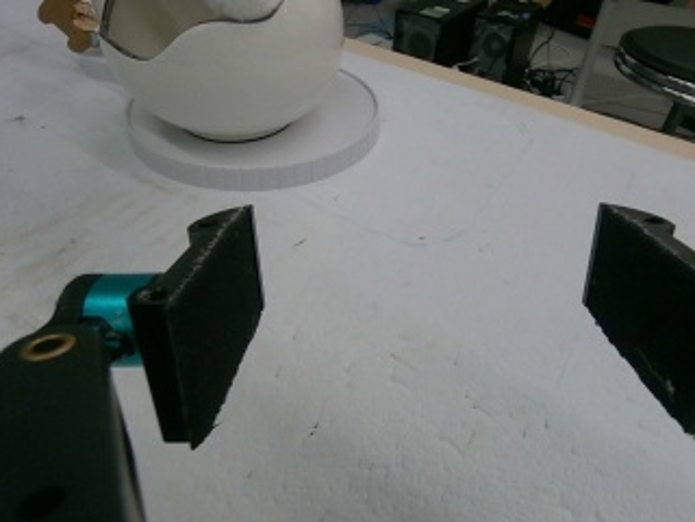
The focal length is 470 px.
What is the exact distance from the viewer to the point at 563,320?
0.207 m

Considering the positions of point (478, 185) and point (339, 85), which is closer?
point (478, 185)

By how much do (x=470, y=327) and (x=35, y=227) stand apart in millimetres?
222

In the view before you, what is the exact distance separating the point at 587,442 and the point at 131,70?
26.6 centimetres

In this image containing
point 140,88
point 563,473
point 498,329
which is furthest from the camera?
point 140,88

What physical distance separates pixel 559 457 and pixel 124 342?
0.149 metres

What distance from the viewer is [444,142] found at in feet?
1.058

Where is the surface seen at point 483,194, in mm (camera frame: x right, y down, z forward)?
(82, -40, 278)

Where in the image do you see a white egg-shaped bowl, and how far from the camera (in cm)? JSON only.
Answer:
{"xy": [222, 75], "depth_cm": 23.5}

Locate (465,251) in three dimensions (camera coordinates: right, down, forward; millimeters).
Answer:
(62, -5, 241)

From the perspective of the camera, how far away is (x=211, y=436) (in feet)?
0.556

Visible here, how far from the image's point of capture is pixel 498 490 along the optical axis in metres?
0.154

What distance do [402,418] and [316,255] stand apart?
0.312 ft

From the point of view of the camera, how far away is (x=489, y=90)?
41.7cm

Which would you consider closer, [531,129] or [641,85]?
[531,129]

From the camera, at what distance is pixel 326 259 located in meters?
0.236

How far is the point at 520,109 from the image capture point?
364 mm

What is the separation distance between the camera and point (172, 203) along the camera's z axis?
0.267m
